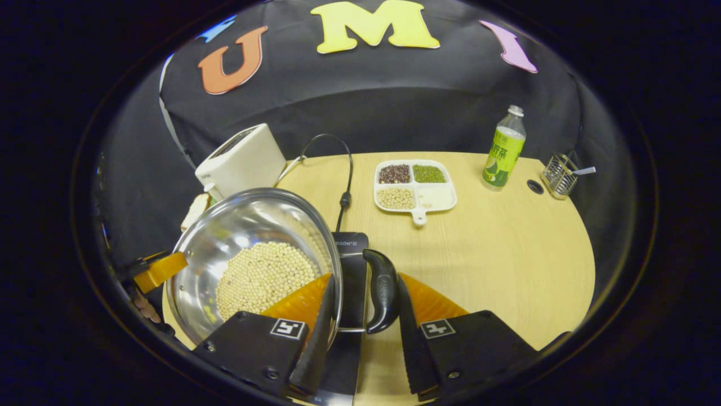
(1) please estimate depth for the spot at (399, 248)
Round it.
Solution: Looks like 27cm.
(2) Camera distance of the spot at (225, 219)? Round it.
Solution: 21cm, roughly.
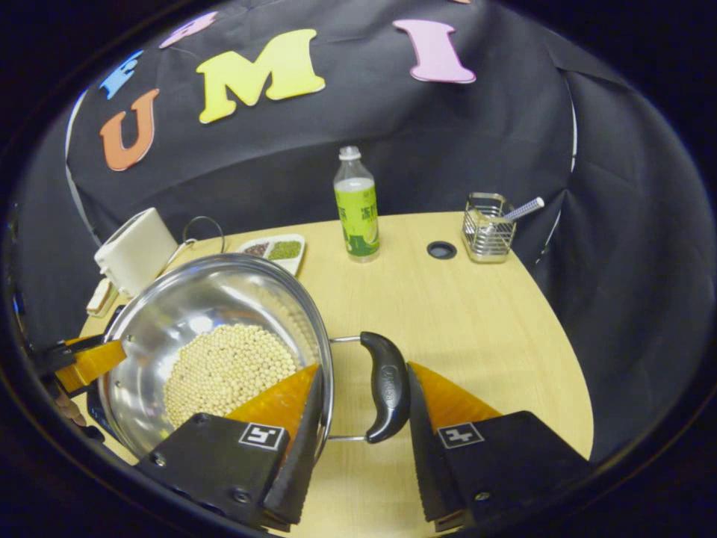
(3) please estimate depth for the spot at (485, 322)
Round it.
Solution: Looks like 29cm.
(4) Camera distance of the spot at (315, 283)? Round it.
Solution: 39cm, roughly.
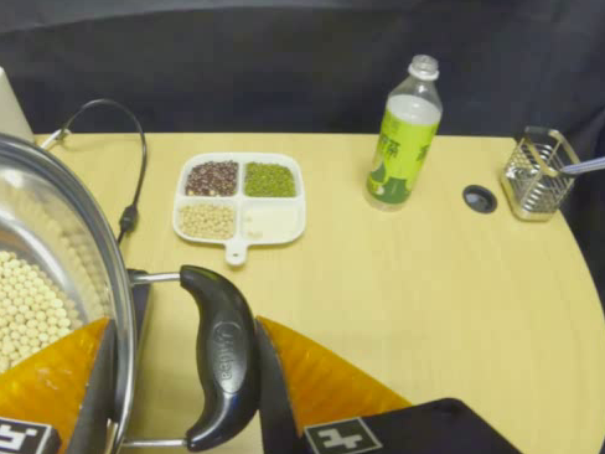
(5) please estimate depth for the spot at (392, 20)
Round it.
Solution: Looks like 57cm.
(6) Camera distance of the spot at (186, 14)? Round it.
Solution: 51cm, roughly.
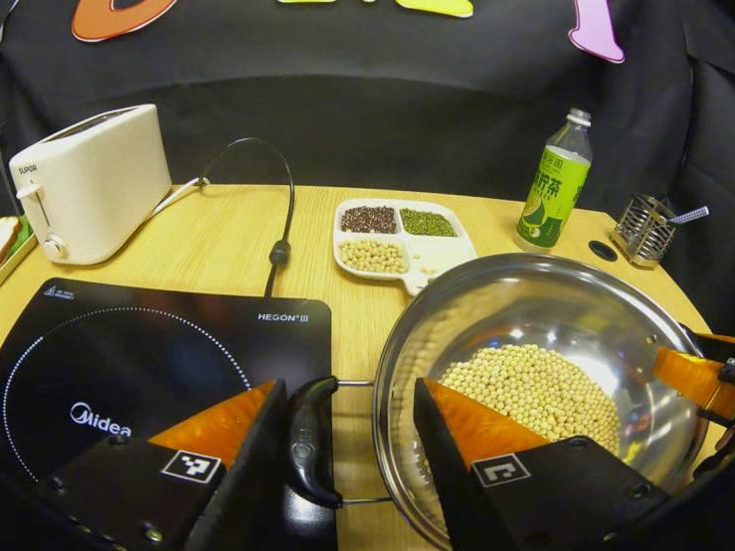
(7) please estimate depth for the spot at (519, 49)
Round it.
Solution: Looks like 38cm.
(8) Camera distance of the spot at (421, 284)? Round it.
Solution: 27cm, roughly.
